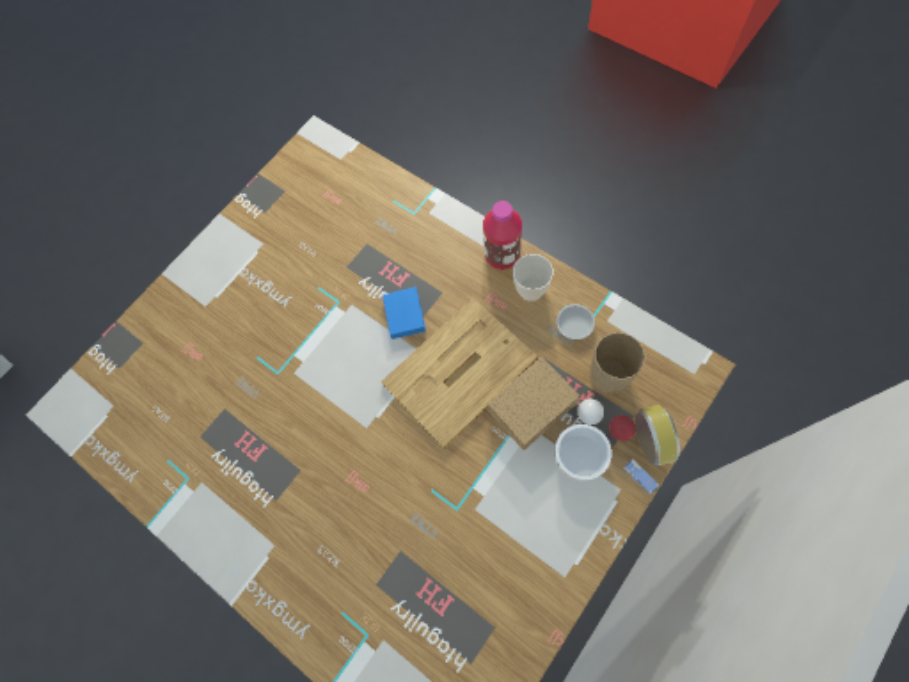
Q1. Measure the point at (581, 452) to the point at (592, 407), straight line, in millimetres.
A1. 72

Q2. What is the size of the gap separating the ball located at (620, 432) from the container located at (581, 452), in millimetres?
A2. 17

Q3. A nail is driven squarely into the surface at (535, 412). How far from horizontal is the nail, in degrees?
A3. 90

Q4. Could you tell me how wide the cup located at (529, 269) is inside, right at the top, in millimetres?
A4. 62

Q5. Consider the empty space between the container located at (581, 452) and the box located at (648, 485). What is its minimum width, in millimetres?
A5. 28

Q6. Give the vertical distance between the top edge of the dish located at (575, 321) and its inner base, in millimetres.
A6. 13

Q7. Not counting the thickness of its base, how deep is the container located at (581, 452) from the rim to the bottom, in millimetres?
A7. 42

